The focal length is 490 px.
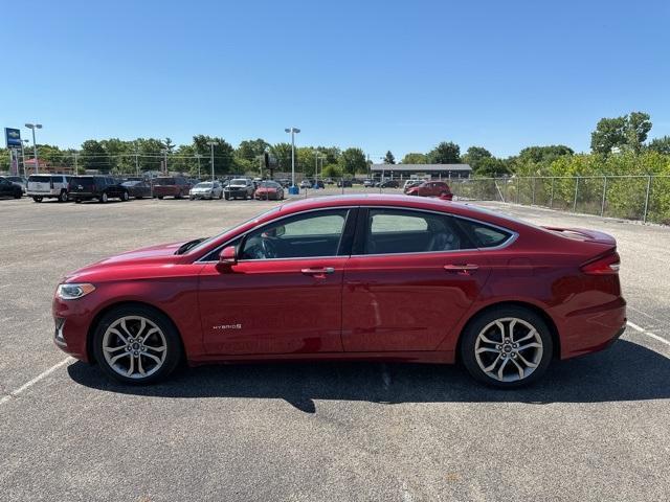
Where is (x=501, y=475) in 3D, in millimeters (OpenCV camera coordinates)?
(965, 1298, 2824)

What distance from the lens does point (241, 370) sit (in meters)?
4.34

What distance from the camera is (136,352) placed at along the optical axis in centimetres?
400

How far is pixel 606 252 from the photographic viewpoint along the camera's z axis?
396 centimetres

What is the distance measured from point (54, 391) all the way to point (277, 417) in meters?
1.91

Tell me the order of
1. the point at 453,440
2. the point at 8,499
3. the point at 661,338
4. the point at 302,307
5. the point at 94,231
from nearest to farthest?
the point at 8,499
the point at 453,440
the point at 302,307
the point at 661,338
the point at 94,231

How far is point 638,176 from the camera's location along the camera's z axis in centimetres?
1841

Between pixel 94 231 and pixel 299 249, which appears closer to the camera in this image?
pixel 299 249

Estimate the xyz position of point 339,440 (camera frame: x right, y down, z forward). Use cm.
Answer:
(3, 124, 320)

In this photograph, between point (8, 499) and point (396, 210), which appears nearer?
point (8, 499)

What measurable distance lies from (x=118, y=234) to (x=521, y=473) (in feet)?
44.9

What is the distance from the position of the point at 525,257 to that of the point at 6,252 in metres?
11.2

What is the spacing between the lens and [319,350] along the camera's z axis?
388 cm

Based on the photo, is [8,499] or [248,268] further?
[248,268]

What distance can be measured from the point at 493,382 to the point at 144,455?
2.60 metres

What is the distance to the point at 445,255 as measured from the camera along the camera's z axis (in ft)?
12.7

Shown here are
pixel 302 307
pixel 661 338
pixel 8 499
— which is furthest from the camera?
pixel 661 338

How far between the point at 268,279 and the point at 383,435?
142cm

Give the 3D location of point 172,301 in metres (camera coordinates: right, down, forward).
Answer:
(-1.28, 0.40, 3.85)

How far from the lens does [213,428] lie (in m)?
3.37

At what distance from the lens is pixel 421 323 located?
12.5 feet

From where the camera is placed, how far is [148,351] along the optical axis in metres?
4.01

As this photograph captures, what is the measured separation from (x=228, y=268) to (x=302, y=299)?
2.08 ft
